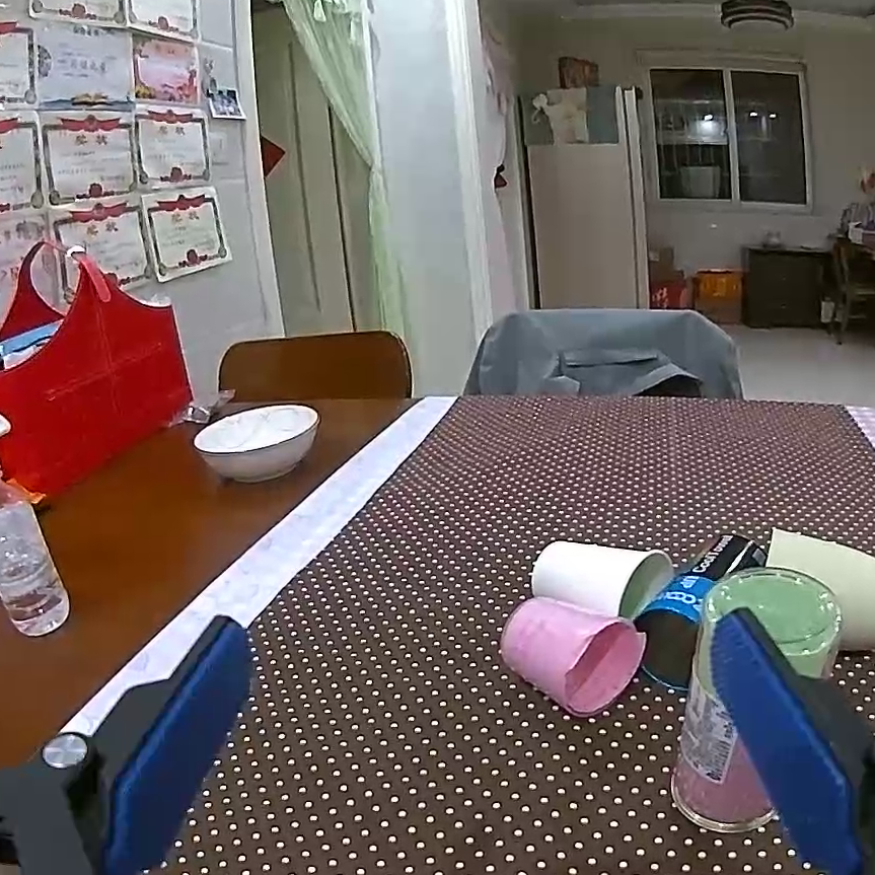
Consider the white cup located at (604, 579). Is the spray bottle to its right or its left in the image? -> Left
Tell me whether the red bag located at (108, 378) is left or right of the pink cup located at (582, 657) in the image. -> Left
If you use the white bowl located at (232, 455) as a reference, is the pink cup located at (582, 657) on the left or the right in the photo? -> Right
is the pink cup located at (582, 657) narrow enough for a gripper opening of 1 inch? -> No
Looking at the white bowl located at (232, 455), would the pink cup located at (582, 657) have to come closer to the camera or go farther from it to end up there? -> Farther
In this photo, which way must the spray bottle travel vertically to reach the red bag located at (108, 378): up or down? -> Up
